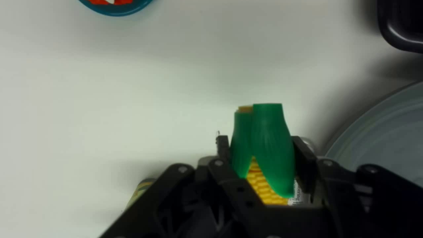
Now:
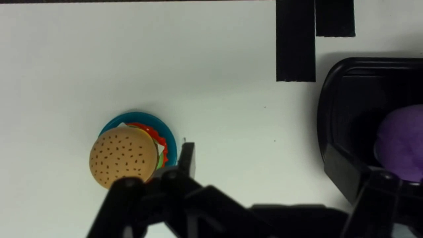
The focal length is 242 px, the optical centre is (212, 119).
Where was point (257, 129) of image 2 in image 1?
out of view
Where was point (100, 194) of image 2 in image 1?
[63, 9]
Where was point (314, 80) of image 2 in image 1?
out of view
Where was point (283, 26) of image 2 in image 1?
out of view
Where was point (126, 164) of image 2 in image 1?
out of view
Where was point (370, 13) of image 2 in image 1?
out of view
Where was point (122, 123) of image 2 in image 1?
out of view
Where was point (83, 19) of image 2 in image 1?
out of view
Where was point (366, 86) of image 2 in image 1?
out of view
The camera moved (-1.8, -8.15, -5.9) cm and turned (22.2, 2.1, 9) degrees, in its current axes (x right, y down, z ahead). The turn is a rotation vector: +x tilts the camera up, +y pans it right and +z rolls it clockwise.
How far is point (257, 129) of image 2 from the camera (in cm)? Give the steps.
Same point in image 1: out of view, so can't triangulate
Depth by eye ≈ 30.2 cm
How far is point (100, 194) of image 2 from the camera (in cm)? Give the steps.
Same point in image 1: (63, 9)
Lens distortion: small
Without the rotation = (63, 9) rotated by (-22.2, -2.1, -9) degrees = (55, 131)
Parallax in y = 131 − 194 = -63 px
Pixels from centre = 131 − 119 = 12 px
Depth = (focal length × move down − pixels from centre × move ahead) ÷ parallax = (242 × (-8.15) − 12 × (-5.9)) ÷ (-63) = (-1972.3 − (-70.8)) ÷ (-63) = -1901.5 ÷ (-63) = 30.2 cm
